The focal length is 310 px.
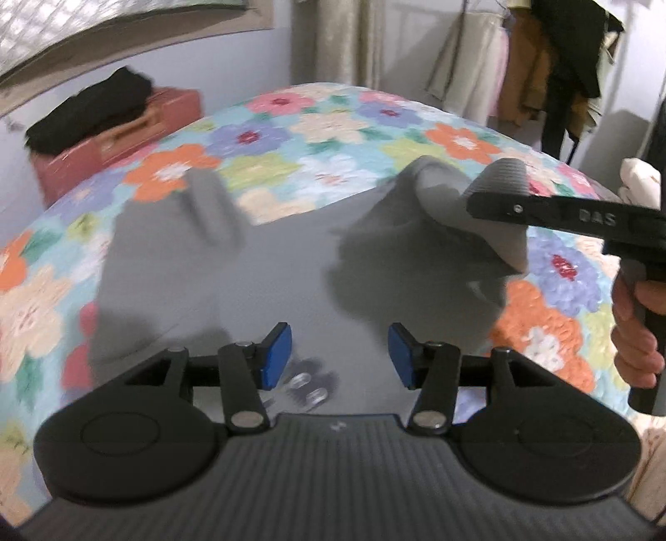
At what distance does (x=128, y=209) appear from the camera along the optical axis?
1.135 ft

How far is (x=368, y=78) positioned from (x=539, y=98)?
70.6 cm

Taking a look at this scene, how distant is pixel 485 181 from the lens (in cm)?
19.2

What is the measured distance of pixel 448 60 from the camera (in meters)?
0.94

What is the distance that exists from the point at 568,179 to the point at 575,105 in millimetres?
411

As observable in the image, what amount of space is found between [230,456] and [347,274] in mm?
251

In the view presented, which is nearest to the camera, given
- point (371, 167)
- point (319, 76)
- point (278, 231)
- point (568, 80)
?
point (278, 231)

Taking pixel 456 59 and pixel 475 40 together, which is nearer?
pixel 475 40

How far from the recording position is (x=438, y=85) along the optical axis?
104.1cm

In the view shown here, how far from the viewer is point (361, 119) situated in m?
0.63

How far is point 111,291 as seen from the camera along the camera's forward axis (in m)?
0.27

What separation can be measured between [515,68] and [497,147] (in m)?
0.44

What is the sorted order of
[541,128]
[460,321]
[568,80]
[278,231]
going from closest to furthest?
[460,321] < [278,231] < [568,80] < [541,128]

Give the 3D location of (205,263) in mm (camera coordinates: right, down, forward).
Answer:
(-134, 4, 300)

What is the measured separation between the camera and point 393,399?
22.9 cm

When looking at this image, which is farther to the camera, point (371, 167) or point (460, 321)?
point (371, 167)

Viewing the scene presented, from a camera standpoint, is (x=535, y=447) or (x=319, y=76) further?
(x=319, y=76)

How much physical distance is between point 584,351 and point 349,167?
1.416 ft

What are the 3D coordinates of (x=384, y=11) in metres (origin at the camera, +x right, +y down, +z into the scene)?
(0.211, -1.108, 1.056)

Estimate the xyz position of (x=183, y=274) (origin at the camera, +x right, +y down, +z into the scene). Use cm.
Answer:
(-15.5, 1.6, 28.9)

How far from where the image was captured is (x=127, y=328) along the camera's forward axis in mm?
242

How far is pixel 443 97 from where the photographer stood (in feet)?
3.34

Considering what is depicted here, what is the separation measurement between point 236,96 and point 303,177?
862mm
